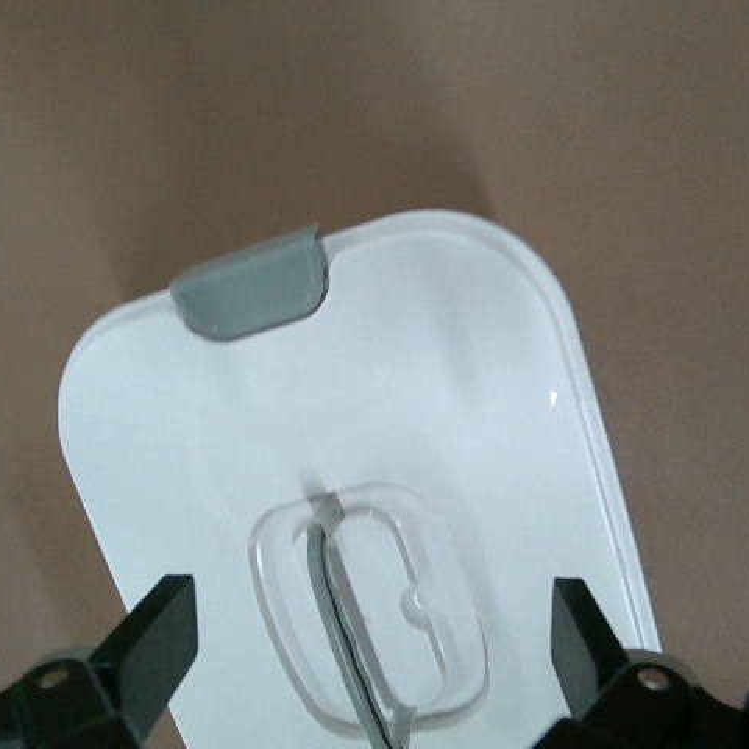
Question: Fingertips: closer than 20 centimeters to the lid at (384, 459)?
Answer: Yep

